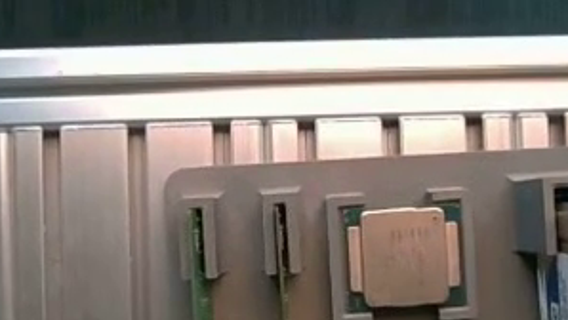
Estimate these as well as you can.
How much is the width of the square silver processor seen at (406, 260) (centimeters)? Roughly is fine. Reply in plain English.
The estimated width of the square silver processor seen at (406, 260) is 5 centimeters.

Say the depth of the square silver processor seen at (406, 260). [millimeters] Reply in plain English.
The range from the camera to the square silver processor seen at (406, 260) is 333 millimeters.

